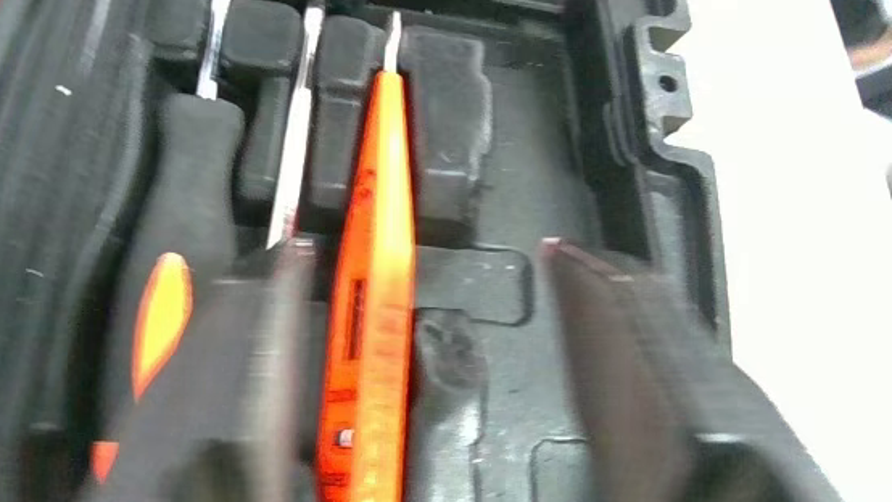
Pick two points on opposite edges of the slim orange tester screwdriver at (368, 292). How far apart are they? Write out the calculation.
Actual size ≈ 1.7 cm
Edge pixels: (333, 290), (414, 295)
Apparent size = sqrt((414 - 333)^2 + (295 - 290)^2) = 81 px
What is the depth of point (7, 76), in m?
0.133
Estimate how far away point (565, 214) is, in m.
0.164
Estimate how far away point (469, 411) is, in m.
0.126
